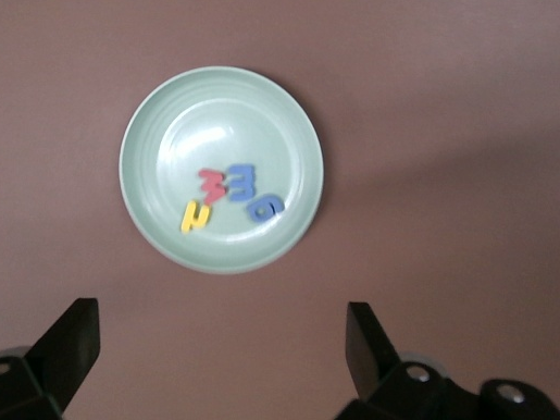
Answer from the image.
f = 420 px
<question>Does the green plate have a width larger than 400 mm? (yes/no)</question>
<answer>no</answer>
